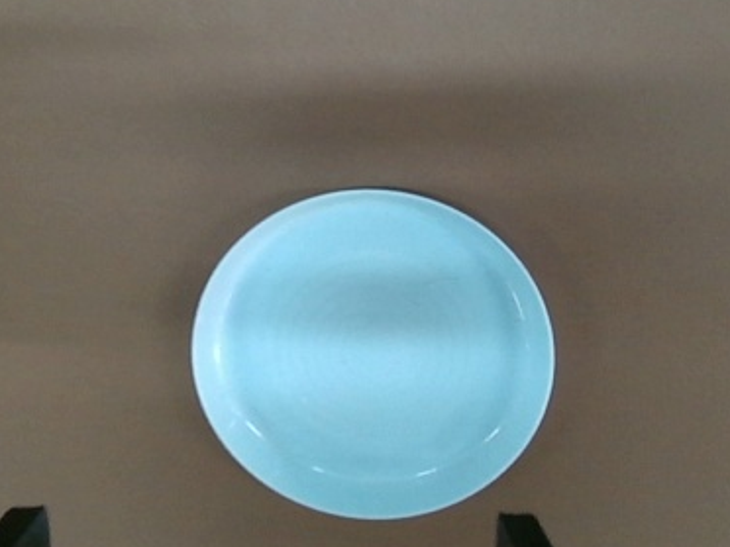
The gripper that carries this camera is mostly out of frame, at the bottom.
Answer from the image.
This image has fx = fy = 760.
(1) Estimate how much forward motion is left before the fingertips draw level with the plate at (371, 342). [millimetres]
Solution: 239
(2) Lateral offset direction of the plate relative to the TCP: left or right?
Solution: right
